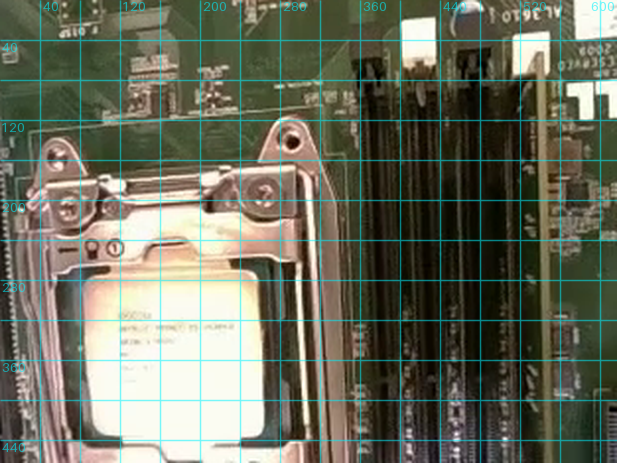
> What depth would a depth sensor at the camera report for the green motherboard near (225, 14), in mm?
177 millimeters
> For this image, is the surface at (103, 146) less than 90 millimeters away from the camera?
no
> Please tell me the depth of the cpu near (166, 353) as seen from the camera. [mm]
176 millimeters
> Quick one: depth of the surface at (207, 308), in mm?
174 millimeters
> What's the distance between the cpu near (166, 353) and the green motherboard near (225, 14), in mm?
77 millimeters
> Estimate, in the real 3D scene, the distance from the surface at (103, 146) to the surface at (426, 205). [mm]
75 millimeters
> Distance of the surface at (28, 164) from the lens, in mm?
186 millimeters
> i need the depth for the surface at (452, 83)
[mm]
164 millimeters
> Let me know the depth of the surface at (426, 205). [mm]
169 millimeters
